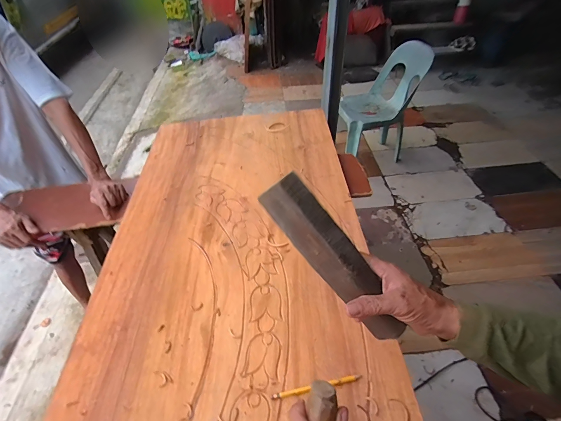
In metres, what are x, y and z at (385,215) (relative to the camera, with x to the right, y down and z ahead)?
(0.674, 0.033, 1.964)

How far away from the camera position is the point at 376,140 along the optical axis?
250.7 centimetres

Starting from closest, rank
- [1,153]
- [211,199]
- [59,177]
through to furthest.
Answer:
[211,199] < [1,153] < [59,177]

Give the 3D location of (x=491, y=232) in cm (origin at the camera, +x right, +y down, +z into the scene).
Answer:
(126.7, 13.3, 183.3)

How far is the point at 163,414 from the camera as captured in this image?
479 mm

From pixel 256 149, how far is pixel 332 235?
61.1 cm

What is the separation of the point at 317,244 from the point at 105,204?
68.4 centimetres

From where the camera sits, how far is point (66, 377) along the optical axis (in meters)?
0.531

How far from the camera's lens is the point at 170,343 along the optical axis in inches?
21.91

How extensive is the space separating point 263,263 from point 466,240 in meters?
1.644

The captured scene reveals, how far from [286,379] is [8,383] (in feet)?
5.870

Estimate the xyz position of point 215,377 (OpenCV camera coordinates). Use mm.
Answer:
(-108, 281, 511)

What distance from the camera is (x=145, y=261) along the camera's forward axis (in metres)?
0.686

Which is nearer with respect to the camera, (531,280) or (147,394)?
(147,394)

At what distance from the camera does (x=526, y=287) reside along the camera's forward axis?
1.548 m

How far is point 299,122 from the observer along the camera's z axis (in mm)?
1033

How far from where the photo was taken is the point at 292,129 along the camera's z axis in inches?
39.83

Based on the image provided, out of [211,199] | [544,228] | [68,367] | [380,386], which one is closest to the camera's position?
[380,386]

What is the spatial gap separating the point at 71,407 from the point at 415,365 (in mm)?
1296

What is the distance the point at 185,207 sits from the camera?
79.8 cm

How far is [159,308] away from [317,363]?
321 millimetres

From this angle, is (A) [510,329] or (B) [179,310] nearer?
(A) [510,329]

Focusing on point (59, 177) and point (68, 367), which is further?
point (59, 177)
